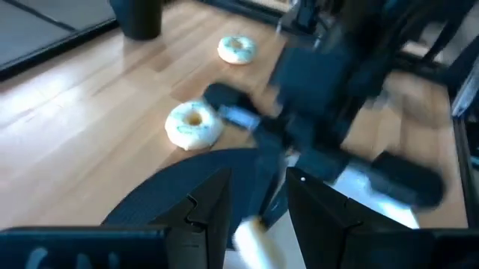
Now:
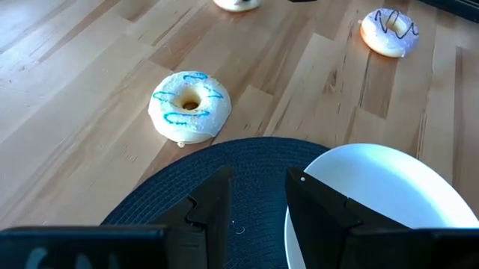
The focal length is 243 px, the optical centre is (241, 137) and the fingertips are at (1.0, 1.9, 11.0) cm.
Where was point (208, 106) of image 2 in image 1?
[208, 123]
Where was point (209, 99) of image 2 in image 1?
[209, 119]
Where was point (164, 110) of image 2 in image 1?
[177, 124]
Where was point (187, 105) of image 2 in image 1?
[193, 123]
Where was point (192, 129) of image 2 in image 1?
[196, 138]
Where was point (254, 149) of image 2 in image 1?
[245, 155]
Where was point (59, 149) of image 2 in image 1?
[96, 153]
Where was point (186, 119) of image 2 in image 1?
[192, 130]
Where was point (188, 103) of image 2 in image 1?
[193, 121]
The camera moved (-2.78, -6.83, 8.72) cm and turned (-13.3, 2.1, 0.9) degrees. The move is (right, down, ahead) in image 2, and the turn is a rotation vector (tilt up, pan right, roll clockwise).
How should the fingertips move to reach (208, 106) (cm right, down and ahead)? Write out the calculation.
Match in image 1: (208, 123)
Lens distortion: small
Corrected for the turn = (208, 123) rotated by (13.3, -2.1, -0.9) degrees = (197, 65)
Shift in y = 65 − 106 = -41 px
Pixels from centre = 65 − 137 = -72 px
Depth = (focal length × move down − pixels from centre × move ahead) / shift = (243 × (-6.83) − (-72) × 8.72) / (-41) = (-1659.69 − (-627.84)) / (-41) = -1031.85 / (-41) = 25.2 cm
Right of the camera = (x − centre x) × depth / focal length = (208 − 241) × 25.2 / 243 = -3.4 cm
Down from the camera = (y − centre y) × depth / focal length = (106 − 137) × 25.2 / 243 = -3.2 cm
Offset = (right, down, depth) − fingertips = (-3.4, -3.2, 25.2) − (1.0, 1.9, 11.0) = (-4.4, -5.1, 14.2) cm
Between the fingers? no
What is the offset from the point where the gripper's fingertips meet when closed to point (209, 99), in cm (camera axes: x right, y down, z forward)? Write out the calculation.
Match in image 1: (209, 119)
Lens distortion: small
Corrected for the turn = (209, 119) rotated by (13.3, -2.1, -0.9) degrees = (197, 61)
Shift in y = 61 − 99 = -38 px
Pixels from centre = 61 − 137 = -76 px
Depth = (focal length × move down − pixels from centre × move ahead) / shift = (243 × (-6.83) − (-76) × 8.72) / (-38) = (-1659.69 − (-662.72)) / (-38) = -996.97 / (-38) = 26.2 cm
Right of the camera = (x − centre x) × depth / focal length = (209 − 241) × 26.2 / 243 = -3.5 cm
Down from the camera = (y − centre y) × depth / focal length = (99 − 137) × 26.2 / 243 = -4.1 cm
Offset = (right, down, depth) − fingertips = (-3.5, -4.1, 26.2) − (1.0, 1.9, 11.0) = (-4.5, -6.0, 15.2) cm
Between the fingers? no
